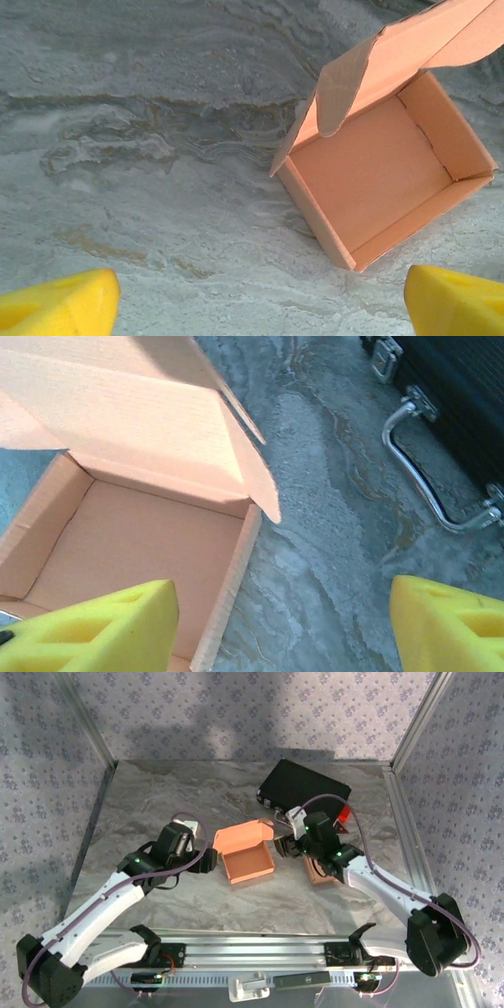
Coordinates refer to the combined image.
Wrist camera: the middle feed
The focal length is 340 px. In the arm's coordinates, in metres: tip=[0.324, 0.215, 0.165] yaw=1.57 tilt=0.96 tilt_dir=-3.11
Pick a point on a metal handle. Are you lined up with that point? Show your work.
Metal handle: at (415, 478)
Where the gripper would land if lowered vertically: (297, 632)
Gap right in the image ≈ 0.092 m
Gap up in the image ≈ 0.102 m
Image right, in the arm's axes = (cos(yaw), sin(yaw)) = (cos(1.57), sin(1.57)) = (0.001, 1.000)
Image up, in the arm's axes = (-sin(yaw), cos(yaw)) = (-1.000, 0.001)
Move = gap right × image right + gap up × image up = 0.092 × (0.001, 1.000) + 0.102 × (-1.000, 0.001) = (-0.102, 0.092) m
Target = tip + move = (0.324, 0.215) + (-0.102, 0.092) = (0.222, 0.307) m
Length of the move = √((-0.102)² + 0.092²) = 0.137 m
Lined up (within 0.02 m)? 0.137 ≥ 0.02, so no
